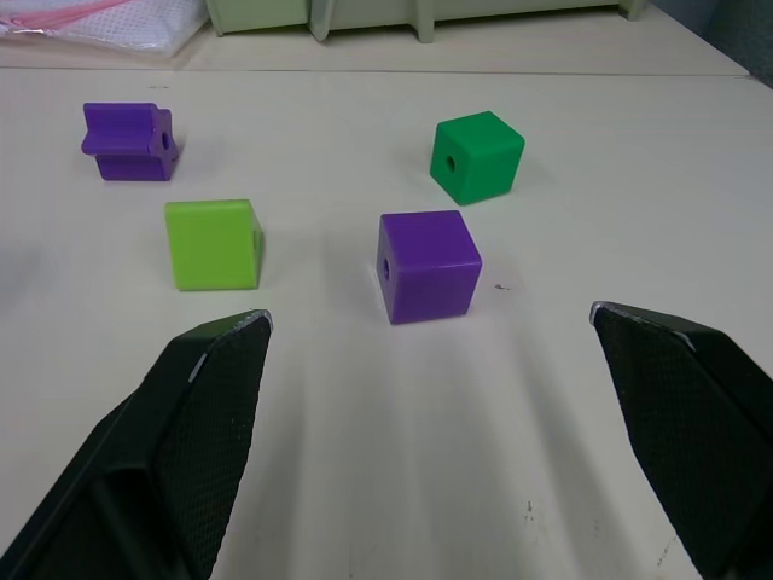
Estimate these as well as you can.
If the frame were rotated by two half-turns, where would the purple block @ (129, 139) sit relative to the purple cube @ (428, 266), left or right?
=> left
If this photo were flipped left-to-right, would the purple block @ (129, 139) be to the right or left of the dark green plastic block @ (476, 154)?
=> right
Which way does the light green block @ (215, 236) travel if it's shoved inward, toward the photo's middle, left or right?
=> right
